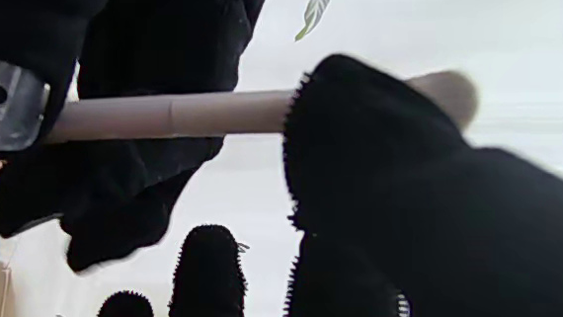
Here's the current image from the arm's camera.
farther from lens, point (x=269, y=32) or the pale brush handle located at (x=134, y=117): point (x=269, y=32)
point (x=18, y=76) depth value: 9.1 centimeters
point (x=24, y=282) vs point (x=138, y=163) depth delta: 40.4 centimeters
